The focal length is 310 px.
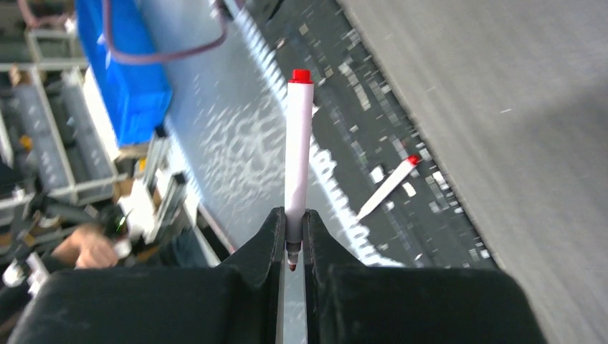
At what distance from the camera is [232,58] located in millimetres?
418

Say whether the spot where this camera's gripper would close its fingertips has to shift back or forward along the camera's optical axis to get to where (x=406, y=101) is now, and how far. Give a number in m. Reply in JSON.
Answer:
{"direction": "forward", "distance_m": 0.098}

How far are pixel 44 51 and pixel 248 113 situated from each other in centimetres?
430.6

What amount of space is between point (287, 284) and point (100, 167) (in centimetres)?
381.2

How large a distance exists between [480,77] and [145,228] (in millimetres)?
944

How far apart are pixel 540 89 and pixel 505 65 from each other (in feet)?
0.081

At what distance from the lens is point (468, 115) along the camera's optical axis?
215 mm

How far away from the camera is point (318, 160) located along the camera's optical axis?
33.9 cm

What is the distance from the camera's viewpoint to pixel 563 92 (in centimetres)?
17.4

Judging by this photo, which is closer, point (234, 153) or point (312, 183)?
point (312, 183)

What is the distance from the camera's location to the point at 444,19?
21.1 centimetres

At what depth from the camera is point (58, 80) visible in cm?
339.0

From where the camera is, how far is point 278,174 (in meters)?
0.403

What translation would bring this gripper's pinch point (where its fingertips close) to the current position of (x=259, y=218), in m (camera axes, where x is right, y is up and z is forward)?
(-0.058, -0.047, 0.320)

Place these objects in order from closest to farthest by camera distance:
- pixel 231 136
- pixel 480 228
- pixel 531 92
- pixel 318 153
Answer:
pixel 531 92 < pixel 480 228 < pixel 318 153 < pixel 231 136

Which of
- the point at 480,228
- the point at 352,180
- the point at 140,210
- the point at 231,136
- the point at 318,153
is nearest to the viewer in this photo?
the point at 480,228

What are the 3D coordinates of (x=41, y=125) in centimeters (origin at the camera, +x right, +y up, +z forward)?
(-261.5, 51.3, 309.4)

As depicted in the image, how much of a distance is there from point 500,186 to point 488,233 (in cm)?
3.7

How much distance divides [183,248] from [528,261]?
0.982 meters

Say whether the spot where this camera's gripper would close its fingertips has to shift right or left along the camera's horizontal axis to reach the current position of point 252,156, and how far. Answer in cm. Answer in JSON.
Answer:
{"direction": "left", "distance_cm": 6.5}

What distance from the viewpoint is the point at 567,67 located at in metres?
0.170

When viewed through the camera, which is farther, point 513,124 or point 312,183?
point 312,183

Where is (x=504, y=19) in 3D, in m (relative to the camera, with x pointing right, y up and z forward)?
(0.124, 0.095, 0.186)

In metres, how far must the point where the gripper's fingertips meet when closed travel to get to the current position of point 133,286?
0.118

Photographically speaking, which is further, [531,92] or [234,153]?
[234,153]

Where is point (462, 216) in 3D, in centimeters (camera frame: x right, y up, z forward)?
(12.4, -3.1, 23.6)

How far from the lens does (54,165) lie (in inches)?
120.33
